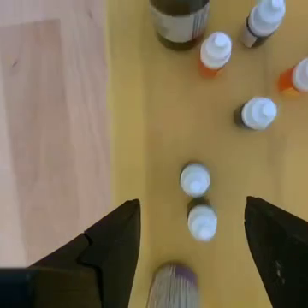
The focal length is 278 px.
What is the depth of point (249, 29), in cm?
16.8
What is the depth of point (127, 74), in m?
0.195
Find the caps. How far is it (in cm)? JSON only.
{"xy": [194, 181], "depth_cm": 15.6}
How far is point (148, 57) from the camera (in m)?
0.193
